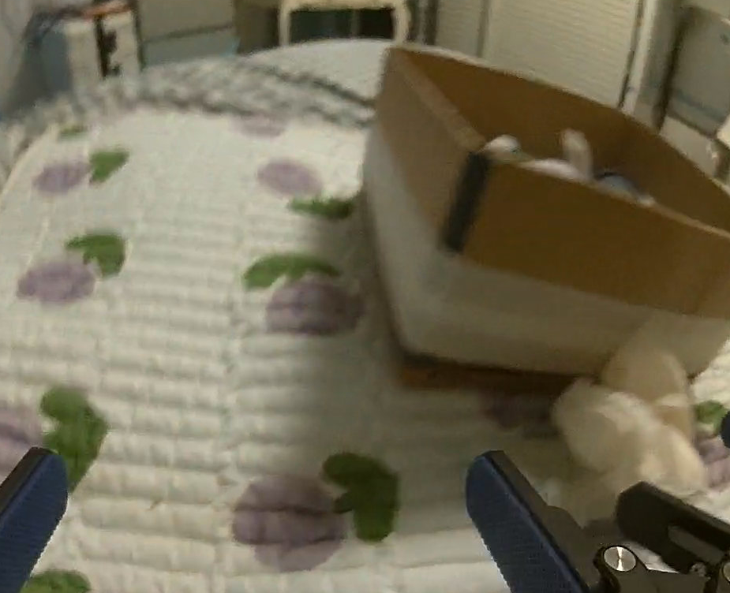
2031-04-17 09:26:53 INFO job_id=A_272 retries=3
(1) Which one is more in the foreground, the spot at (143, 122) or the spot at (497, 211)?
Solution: spot at (497, 211)
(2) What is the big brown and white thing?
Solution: It is an open cardboard box.
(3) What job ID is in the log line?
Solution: The job ID is A_272.
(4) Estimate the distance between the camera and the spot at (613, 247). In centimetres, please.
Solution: 17.0
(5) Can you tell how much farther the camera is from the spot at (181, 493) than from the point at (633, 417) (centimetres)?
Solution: 2.3
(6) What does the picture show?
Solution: A gripper is over a quilted white cover with purple and green shapes, where an open container with things in it sits beside a crumpled cream-coloured item.
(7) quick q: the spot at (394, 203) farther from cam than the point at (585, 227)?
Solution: yes
